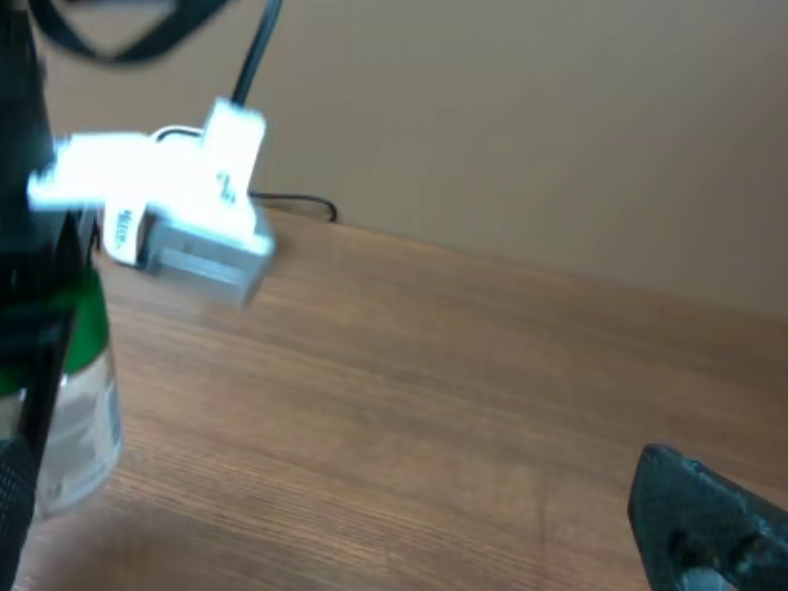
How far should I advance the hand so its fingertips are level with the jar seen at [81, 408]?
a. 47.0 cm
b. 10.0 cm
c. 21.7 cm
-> b. 10.0 cm
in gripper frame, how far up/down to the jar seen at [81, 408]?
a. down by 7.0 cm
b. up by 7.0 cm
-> a. down by 7.0 cm
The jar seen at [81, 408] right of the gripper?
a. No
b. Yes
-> a. No
